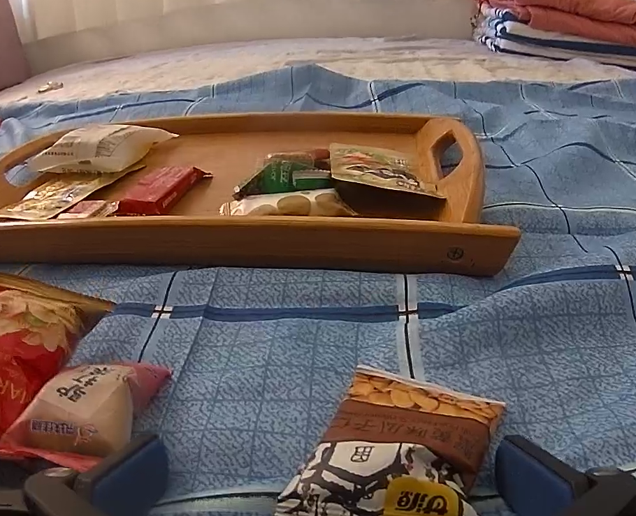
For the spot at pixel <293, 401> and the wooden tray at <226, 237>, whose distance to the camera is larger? The wooden tray at <226, 237>.
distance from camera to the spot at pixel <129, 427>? Around 158 mm.
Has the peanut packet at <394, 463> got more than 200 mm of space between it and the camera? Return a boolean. False
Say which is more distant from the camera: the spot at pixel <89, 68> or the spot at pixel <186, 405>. The spot at pixel <89, 68>.
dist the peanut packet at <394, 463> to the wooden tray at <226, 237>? Around 159 mm.
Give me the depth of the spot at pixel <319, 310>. Around 224 mm.
